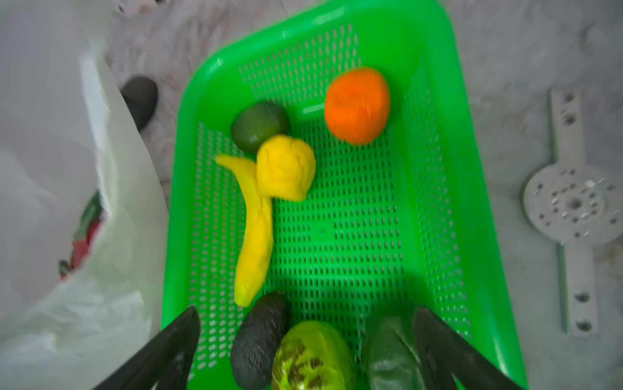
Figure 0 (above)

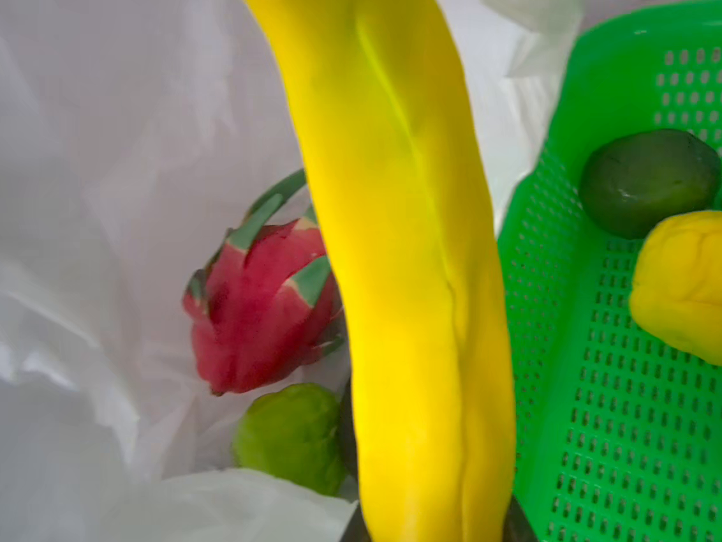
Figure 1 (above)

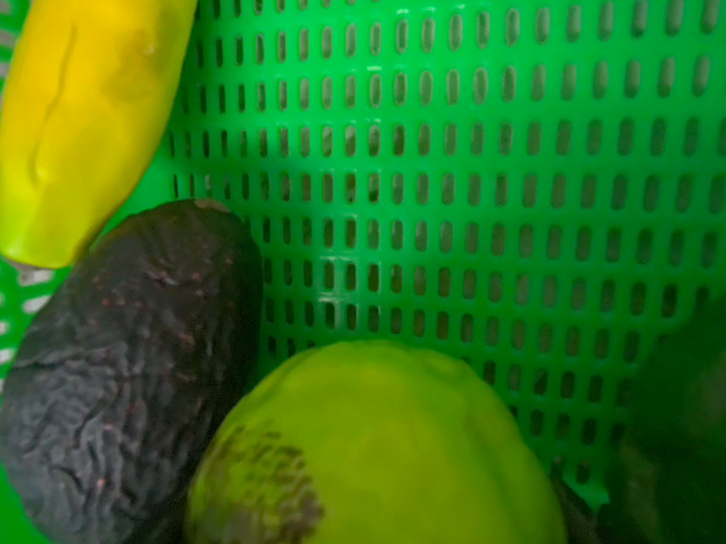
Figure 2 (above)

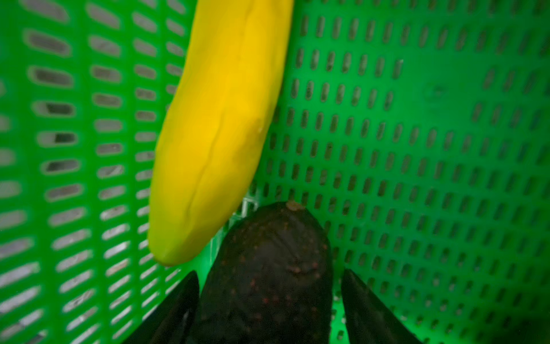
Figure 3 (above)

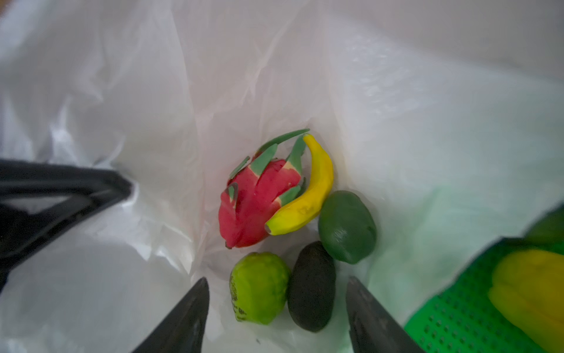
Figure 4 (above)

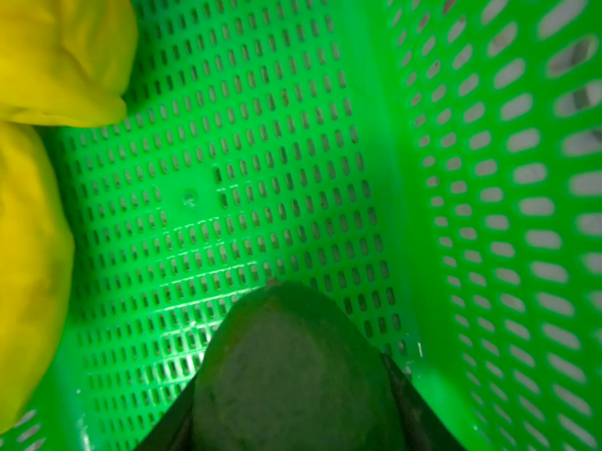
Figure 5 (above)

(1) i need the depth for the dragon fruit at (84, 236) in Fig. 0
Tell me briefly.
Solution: Estimated at 280 millimetres.
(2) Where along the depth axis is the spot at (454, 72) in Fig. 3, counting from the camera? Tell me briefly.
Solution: Somewhere near 76 millimetres.
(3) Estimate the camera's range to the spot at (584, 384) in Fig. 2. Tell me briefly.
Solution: Somewhere near 122 millimetres.
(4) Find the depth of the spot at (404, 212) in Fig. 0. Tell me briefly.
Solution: It's 229 millimetres away.
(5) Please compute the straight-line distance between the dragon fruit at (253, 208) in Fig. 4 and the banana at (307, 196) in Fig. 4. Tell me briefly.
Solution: That's roughly 70 millimetres.
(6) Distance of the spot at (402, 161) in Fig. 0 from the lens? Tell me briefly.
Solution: About 236 millimetres.
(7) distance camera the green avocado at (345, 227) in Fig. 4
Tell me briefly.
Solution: 212 millimetres or so.
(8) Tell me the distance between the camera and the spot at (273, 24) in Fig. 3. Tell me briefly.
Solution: Roughly 65 millimetres.
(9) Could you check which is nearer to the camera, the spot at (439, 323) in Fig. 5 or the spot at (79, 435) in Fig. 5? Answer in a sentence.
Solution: The spot at (439, 323) in Fig. 5 is closer to the camera.
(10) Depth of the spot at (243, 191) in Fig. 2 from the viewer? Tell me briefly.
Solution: It's about 143 millimetres away.
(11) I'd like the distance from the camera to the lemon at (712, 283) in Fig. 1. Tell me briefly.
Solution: 169 millimetres from the camera.
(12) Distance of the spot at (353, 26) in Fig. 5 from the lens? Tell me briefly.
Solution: 109 millimetres.
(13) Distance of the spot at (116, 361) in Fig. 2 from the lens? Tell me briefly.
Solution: Roughly 98 millimetres from the viewpoint.
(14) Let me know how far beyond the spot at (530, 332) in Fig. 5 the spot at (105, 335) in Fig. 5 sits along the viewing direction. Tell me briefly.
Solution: The spot at (105, 335) in Fig. 5 is 60 millimetres farther back.
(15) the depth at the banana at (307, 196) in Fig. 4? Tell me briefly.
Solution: Roughly 251 millimetres.
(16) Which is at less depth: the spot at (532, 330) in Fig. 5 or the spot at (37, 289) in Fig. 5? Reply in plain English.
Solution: The spot at (532, 330) in Fig. 5, by the look of it.
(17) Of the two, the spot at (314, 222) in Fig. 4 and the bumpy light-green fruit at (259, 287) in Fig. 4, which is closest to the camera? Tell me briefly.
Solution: The bumpy light-green fruit at (259, 287) in Fig. 4, it seems.
